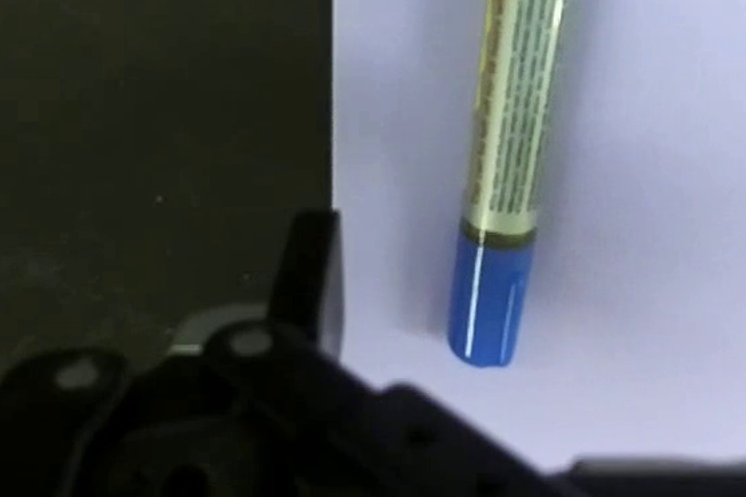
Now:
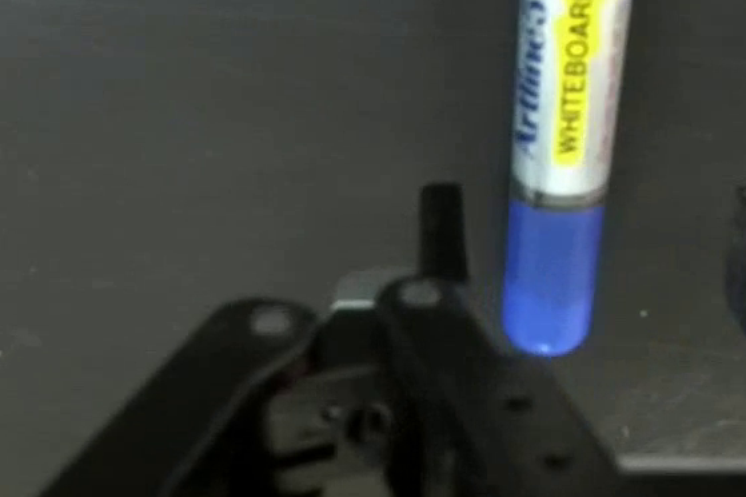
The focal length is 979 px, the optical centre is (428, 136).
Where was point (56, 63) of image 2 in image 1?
out of view
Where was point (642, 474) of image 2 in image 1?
on the gripper
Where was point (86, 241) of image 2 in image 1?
out of view
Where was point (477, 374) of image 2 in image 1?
on the gripper
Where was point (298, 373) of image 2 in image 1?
on the gripper
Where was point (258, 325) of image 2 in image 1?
on the gripper
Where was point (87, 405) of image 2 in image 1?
out of view
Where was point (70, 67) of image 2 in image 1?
out of view
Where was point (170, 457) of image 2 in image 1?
on the gripper
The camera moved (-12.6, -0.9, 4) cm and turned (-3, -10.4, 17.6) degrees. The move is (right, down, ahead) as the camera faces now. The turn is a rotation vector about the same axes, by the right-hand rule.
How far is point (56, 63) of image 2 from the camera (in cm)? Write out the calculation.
Match in image 1: out of view, so can't triangulate
Depth ~ 18.0 cm
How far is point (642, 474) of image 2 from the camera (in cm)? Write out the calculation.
Match in image 1: it moves with the camera, so can't triangulate
Depth ~ 9.4 cm
